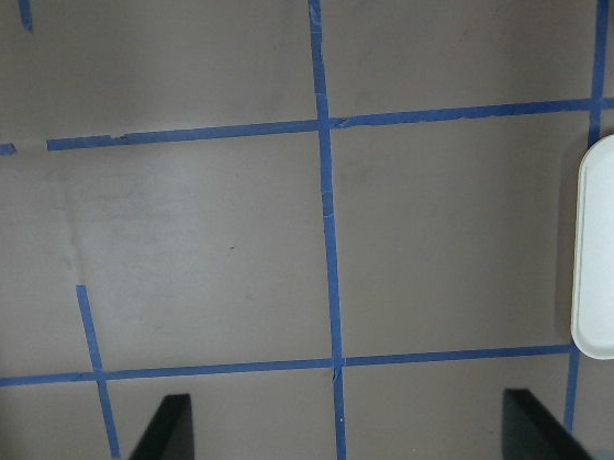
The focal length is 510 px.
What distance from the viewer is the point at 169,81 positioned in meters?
0.441

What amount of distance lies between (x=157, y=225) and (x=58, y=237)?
0.096 metres

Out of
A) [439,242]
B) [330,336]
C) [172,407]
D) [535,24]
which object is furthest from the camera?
[330,336]

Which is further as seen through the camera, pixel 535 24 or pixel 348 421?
pixel 348 421

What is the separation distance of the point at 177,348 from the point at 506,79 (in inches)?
15.77

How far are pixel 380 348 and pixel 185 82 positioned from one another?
314mm

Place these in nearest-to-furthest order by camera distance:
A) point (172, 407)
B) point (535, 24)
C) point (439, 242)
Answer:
point (172, 407), point (535, 24), point (439, 242)

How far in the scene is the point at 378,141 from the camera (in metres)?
0.453

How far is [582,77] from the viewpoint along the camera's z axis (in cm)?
43.4

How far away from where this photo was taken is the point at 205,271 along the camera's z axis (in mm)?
494

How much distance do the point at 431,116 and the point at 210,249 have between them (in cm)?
23.6

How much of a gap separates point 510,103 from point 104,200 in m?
0.374

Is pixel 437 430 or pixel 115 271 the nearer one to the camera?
pixel 115 271

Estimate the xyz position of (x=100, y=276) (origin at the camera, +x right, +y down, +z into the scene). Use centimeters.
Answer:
(-20.0, 4.5, 49.7)

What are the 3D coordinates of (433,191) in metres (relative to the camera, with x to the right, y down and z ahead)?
(0.115, -0.035, 0.466)

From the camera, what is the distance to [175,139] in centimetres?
45.6

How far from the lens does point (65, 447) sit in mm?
559

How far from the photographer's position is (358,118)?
0.447m

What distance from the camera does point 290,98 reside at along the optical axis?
44.3cm

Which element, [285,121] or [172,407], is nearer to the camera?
[172,407]

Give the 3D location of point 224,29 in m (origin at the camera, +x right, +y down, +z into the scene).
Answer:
(-0.069, -0.169, 0.427)

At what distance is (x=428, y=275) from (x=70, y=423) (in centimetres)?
40.8

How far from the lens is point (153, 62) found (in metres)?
0.436
